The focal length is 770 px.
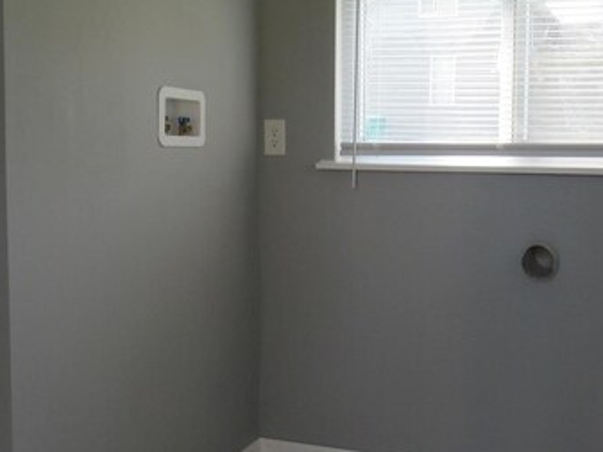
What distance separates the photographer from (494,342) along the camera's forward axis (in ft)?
8.60

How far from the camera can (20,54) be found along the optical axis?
1.79 m

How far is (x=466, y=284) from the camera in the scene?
264 centimetres

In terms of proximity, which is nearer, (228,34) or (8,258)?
(8,258)

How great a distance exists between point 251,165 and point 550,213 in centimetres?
108

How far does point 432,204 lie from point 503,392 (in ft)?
2.24

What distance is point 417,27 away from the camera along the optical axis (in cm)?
268

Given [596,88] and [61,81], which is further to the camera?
[596,88]

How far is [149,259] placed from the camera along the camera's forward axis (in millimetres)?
2312

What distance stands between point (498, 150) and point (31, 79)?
152 centimetres

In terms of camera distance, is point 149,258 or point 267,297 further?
point 267,297

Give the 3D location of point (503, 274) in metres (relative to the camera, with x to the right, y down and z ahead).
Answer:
(0.68, 0.16, 2.59)

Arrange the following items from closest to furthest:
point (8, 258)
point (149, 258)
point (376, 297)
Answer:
point (8, 258), point (149, 258), point (376, 297)

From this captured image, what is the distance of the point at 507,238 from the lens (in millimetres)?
2568

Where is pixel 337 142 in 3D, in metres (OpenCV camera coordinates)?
(0.13, -0.31, 2.78)

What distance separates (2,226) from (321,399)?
4.83 feet

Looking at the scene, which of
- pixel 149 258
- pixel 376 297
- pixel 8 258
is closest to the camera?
pixel 8 258

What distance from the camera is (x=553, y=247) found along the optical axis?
251 centimetres

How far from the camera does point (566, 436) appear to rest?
8.38 feet

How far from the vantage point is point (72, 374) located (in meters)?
2.03

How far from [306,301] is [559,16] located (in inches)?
52.5

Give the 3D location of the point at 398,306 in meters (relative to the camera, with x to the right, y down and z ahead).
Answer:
(0.34, 0.28, 2.74)

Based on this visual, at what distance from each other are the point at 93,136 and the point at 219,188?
668 millimetres
